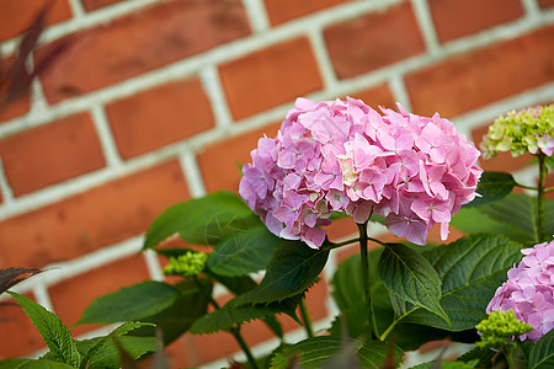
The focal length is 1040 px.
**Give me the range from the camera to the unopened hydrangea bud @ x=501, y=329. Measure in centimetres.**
From the lens, the unopened hydrangea bud @ x=501, y=329 is about 63.2 centimetres away.

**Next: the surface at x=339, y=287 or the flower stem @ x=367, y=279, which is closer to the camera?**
Weighing the surface at x=339, y=287 against the flower stem @ x=367, y=279 for camera distance, the nearer is the flower stem @ x=367, y=279.

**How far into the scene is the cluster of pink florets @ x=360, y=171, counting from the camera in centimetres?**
From the lens, the cluster of pink florets @ x=360, y=171 is about 68.0 centimetres away.

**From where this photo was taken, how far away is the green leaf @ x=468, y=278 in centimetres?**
The camera sees the green leaf @ x=468, y=278 at a depth of 77.1 centimetres.

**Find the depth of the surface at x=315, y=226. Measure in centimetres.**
The range from the camera to the surface at x=315, y=226 is 72.7 centimetres.

